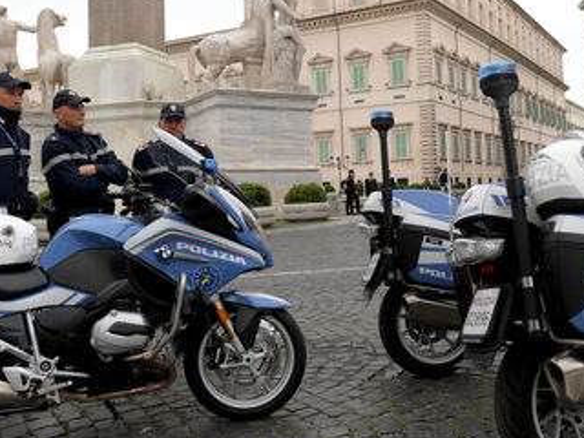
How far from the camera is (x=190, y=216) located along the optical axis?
11.6 feet

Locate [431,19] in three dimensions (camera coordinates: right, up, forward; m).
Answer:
(9.86, 14.10, 46.98)

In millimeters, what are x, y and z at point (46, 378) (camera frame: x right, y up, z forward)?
(-1077, -704, 3188)

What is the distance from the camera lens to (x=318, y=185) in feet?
63.0

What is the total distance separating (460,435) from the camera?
3.20 metres

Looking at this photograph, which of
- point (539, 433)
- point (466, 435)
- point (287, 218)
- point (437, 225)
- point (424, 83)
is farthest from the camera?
point (424, 83)

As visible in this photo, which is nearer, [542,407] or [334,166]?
[542,407]

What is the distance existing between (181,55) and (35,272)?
5966 cm

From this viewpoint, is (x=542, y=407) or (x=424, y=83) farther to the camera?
(x=424, y=83)

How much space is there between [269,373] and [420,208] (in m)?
1.41

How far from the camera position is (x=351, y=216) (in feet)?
69.2

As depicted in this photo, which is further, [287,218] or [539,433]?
[287,218]

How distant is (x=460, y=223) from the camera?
2699 millimetres

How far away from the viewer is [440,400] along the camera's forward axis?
378 centimetres

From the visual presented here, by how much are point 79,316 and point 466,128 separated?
50839 millimetres

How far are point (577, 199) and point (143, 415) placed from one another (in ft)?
8.41

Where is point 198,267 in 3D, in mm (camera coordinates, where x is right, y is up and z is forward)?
(-459, -237, 3480)

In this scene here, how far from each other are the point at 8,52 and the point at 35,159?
14.6 ft

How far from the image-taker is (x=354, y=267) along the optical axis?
9.29 meters

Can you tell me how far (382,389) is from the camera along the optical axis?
4.03 meters

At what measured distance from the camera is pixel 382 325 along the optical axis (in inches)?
171

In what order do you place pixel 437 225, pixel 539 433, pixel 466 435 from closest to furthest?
pixel 539 433 < pixel 466 435 < pixel 437 225

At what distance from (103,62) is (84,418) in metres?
16.0
